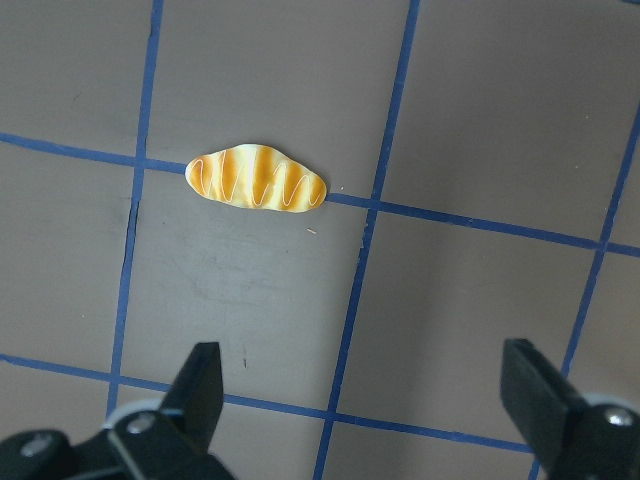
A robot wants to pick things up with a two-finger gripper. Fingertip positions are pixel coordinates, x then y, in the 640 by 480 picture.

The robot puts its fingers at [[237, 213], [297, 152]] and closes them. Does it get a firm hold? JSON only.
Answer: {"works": true}

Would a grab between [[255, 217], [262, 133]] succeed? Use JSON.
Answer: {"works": true}

